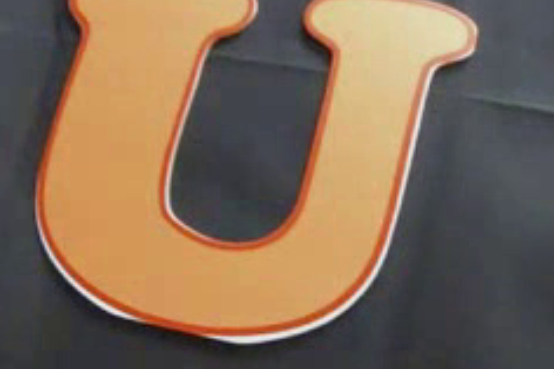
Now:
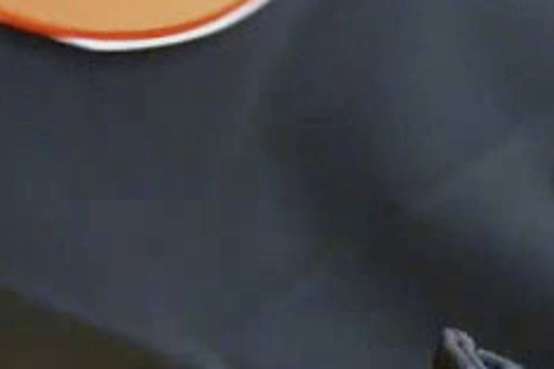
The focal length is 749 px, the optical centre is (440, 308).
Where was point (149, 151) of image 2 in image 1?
out of view
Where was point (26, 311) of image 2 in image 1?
out of view
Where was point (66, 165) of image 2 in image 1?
out of view
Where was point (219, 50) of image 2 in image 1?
[336, 329]
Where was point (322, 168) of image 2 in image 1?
out of view
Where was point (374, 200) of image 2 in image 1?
out of view
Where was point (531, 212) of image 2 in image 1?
out of view
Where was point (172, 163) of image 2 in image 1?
out of view
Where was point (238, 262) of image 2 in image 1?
out of view
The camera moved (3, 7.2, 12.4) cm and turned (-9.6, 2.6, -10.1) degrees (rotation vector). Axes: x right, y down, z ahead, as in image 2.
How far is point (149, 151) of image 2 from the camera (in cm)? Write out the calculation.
In image 1: out of view, so can't triangulate
Estimated depth ≈ 36.3 cm
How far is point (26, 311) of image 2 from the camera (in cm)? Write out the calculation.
In image 1: out of view, so can't triangulate
Estimated depth ≈ 37.7 cm
